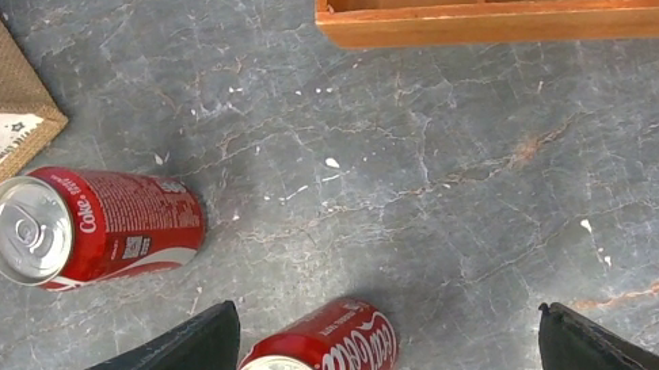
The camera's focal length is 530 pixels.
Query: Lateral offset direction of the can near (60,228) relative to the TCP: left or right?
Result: left
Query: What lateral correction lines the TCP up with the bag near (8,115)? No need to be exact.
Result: 25 cm left
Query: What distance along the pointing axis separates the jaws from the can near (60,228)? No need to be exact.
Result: 9 cm
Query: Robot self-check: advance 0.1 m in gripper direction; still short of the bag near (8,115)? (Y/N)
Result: Y
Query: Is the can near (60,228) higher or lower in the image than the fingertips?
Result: higher
